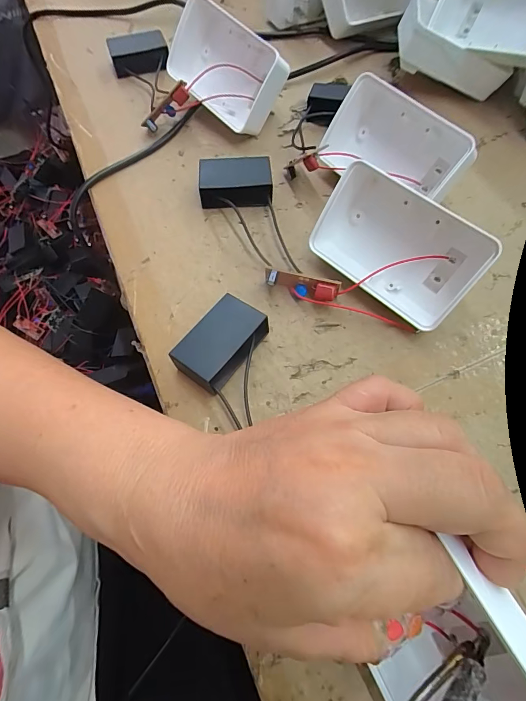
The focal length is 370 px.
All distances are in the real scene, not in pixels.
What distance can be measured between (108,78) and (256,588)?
0.402m

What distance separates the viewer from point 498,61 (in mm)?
270

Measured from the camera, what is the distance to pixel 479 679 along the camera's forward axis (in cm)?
11.7

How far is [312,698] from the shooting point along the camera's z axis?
0.144 metres

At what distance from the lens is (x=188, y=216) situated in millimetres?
252

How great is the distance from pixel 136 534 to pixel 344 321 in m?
0.152

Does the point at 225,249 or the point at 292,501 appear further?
the point at 225,249

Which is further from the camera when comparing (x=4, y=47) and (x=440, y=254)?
(x=4, y=47)

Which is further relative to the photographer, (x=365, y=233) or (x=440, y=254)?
(x=365, y=233)

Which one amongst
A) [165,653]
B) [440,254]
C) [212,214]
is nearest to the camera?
[440,254]

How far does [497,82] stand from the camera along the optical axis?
0.948 ft

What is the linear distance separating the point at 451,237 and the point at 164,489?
7.50 inches

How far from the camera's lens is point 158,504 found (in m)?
0.122

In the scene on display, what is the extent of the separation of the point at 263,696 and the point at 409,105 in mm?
309

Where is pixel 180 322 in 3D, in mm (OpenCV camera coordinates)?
(-49, -17, 217)

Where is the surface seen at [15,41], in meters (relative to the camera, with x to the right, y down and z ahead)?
(-0.457, -0.571, 0.674)

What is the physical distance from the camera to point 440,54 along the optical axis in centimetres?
27.7

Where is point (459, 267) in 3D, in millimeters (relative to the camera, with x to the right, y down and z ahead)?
(108, -46, 201)

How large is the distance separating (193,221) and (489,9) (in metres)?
0.282

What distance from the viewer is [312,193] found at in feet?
0.850

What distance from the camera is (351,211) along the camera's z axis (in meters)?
0.222

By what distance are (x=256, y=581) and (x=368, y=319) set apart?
0.514 feet

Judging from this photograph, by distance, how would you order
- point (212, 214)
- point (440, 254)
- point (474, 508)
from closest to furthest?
point (474, 508) → point (440, 254) → point (212, 214)
